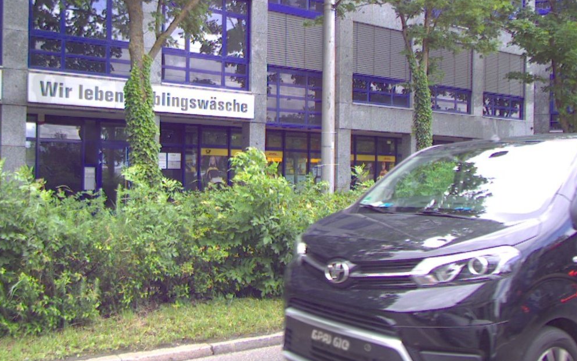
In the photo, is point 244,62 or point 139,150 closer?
point 139,150

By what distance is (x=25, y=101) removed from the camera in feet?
44.9

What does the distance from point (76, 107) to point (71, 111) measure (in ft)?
3.87

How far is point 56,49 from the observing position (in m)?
14.2

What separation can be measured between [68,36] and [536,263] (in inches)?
534

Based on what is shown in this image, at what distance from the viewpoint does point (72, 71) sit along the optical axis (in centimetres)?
1434

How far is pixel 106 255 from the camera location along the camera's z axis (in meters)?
5.34

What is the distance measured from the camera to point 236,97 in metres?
17.5

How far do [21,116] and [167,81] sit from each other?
473 centimetres

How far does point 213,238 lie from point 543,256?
3428mm

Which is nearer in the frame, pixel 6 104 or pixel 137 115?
pixel 137 115

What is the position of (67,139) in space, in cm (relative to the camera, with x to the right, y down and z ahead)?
(-687, -122, 1699)

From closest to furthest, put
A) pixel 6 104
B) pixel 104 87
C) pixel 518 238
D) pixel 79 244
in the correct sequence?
pixel 518 238, pixel 79 244, pixel 6 104, pixel 104 87

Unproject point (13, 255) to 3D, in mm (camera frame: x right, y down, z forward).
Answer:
(-2452, 646, 4807)

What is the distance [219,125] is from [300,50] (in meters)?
4.63

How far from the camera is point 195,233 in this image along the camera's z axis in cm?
621

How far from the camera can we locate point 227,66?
57.7 feet

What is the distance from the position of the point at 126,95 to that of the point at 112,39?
484cm

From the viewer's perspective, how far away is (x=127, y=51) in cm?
1108

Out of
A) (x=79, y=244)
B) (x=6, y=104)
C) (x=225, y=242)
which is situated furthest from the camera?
(x=6, y=104)

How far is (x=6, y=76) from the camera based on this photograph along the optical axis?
43.7ft

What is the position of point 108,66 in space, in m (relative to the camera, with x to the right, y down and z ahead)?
(-4.97, -3.02, 15.18)

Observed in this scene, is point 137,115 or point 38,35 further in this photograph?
point 38,35
